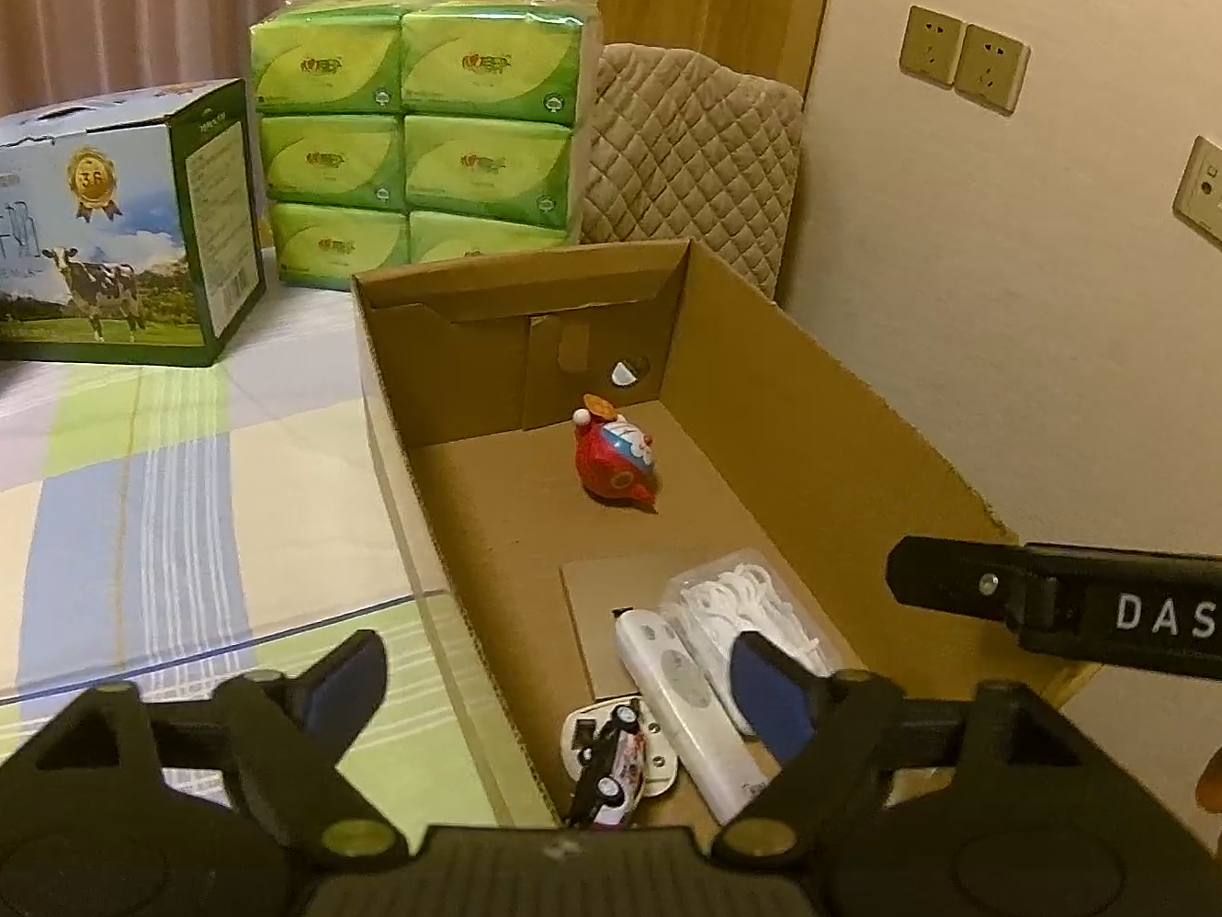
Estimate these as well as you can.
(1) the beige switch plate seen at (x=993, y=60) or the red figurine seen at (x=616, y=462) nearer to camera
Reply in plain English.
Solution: In this photo, of the beige switch plate seen at (x=993, y=60) and the red figurine seen at (x=616, y=462), the one closer to the camera is the red figurine.
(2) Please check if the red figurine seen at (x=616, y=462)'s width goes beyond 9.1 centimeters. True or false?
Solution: false
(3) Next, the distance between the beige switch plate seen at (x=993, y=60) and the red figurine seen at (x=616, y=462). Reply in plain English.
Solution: distance from the beige switch plate seen at (x=993, y=60) to the red figurine seen at (x=616, y=462) is roughly 65.0 centimeters
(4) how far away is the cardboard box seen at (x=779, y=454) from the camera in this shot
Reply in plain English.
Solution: From the viewpoint of this photo, the cardboard box seen at (x=779, y=454) is 37.4 centimeters away.
